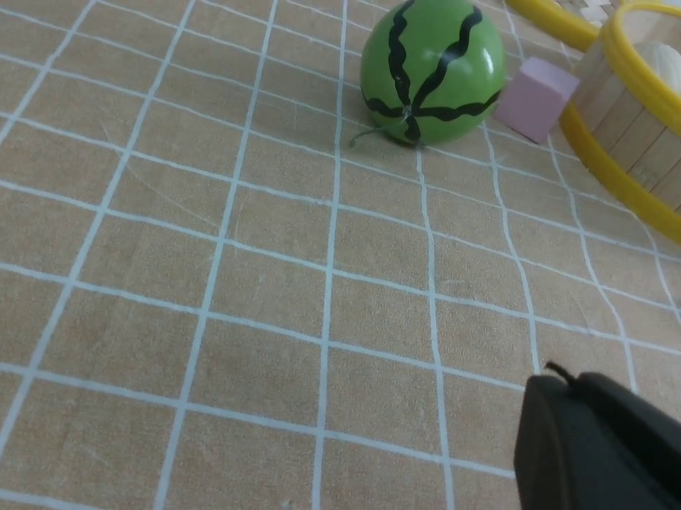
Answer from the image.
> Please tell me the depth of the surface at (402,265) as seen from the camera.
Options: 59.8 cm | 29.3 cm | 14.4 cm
29.3 cm
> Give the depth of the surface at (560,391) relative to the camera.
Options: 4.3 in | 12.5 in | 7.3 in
4.3 in
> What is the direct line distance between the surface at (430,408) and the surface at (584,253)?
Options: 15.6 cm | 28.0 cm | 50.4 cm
15.6 cm
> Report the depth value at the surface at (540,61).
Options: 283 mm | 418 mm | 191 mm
418 mm
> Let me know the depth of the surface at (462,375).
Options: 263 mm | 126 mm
263 mm
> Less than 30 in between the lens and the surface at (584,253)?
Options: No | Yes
Yes
